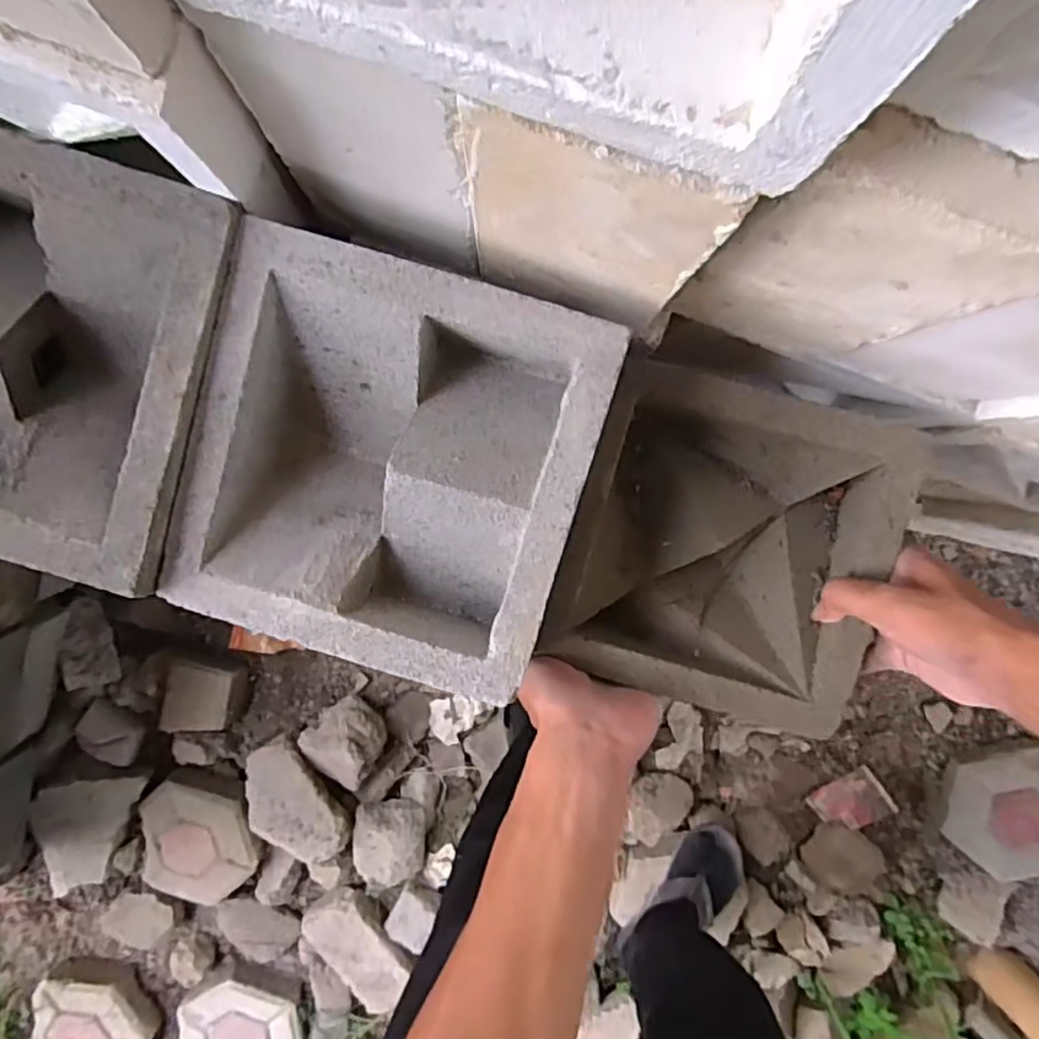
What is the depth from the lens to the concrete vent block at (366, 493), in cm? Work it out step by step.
Edge pixels: (199, 406), (574, 521)
Physical size across the view ≈ 21.2 cm
Size in the image = sqrt((574 - 199)^2 + (521 - 406)^2) = 392 px
Focal length ≈ 690 px
Distance = focal length * physical size / size in the image = 690 * 21.2 / 392 = 37.3 cm
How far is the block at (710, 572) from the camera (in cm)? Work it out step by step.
Edge pixels: (773, 390), (677, 701)
Physical size across the view ≈ 21.0 cm
Size in the image = sqrt((773 - 677)^2 + (701 - 390)^2) = 325 px
Distance = focal length * physical size / size in the image = 690 * 21.0 / 325 = 44.6 cm
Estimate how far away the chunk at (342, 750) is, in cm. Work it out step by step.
Edge pixels: (375, 710), (319, 772)
Physical size across the view ≈ 12.9 cm
Size in the image = sqrt((375 - 319)^2 + (772 - 710)^2) = 84 px
Distance = focal length * physical size / size in the image = 690 * 12.9 / 84 = 106.0 cm
